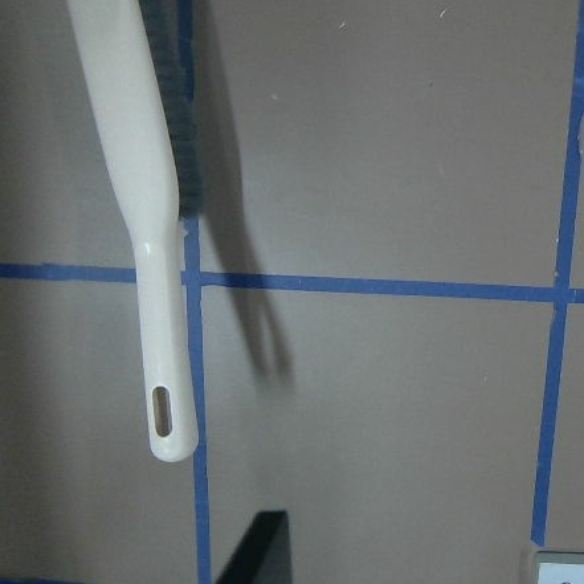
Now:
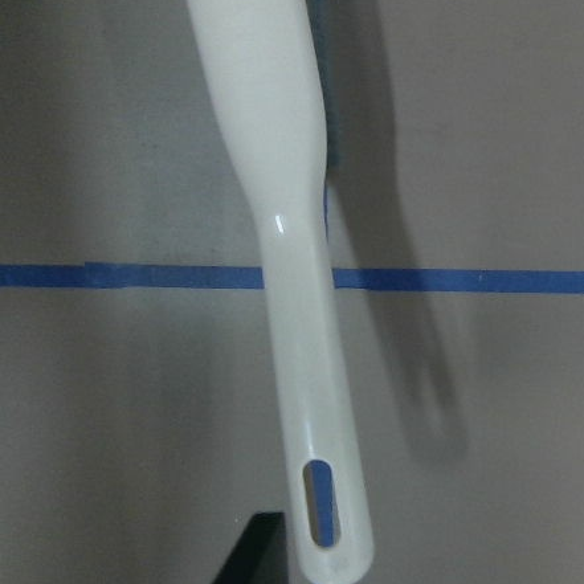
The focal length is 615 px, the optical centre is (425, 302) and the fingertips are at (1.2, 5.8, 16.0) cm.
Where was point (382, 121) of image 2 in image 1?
[234, 178]
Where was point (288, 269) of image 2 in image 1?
[149, 277]
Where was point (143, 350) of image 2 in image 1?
[81, 322]
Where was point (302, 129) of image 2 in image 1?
[159, 194]
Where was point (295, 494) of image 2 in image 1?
[148, 405]
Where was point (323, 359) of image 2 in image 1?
[169, 330]
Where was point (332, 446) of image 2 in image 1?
[169, 378]
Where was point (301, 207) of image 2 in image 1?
[158, 239]
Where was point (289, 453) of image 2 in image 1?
[146, 382]
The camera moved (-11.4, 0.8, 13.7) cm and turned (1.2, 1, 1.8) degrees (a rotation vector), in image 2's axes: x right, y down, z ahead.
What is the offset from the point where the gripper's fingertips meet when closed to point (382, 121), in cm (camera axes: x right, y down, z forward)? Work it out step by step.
Same point in image 1: (234, 178)
Lens distortion: small
Without the rotation = (234, 178) rotated by (-1.2, -1, -1.8) degrees = (219, 197)
Shift in x = 219 − 382 = -163 px
Pixels from centre = 219 − 425 = -206 px
Depth = (focal length × move right − pixels from centre × move ahead) / shift = (615 × (-11.4) − (-206) × 13.7) / (-163) = (-7011 − (-2822.2)) / (-163) = -4188.8 / (-163) = 25.7 cm
Right of the camera = (x − centre x) × depth / focal length = (382 − 425) × 25.7 / 615 = -1.8 cm
Down from the camera = (y − centre y) × depth / focal length = (121 − 302) × 25.7 / 615 = -7.6 cm
Offset = (right, down, depth) − fingertips = (-1.8, -7.6, 25.7) − (1.2, 5.8, 16.0) = (-3.0, -13.4, 9.7) cm
Would the fingertips close on that exact spot? no
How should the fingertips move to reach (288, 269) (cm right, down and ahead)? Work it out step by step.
Same point in image 1: (149, 277)
Lens distortion: small
Without the rotation = (149, 277) rotated by (-1.2, -1, -1.8) degrees = (136, 299)
Shift in x = 136 − 288 = -152 px
Pixels from centre = 136 − 425 = -289 px
Depth = (focal length × move right − pixels from centre × move ahead) / shift = (615 × (-11.4) − (-289) × 13.7) / (-152) = (-7011 − (-3959.3)) / (-152) = -3051.7 / (-152) = 20.1 cm
Right of the camera = (x − centre x) × depth / focal length = (288 − 425) × 20.1 / 615 = -4.5 cm
Down from the camera = (y − centre y) × depth / focal length = (269 − 302) × 20.1 / 615 = -1.1 cm
Offset = (right, down, depth) − fingertips = (-4.5, -1.1, 20.1) − (1.2, 5.8, 16.0) = (-5.7, -6.9, 4.1) cm
Would the fingertips close on that exact spot? no
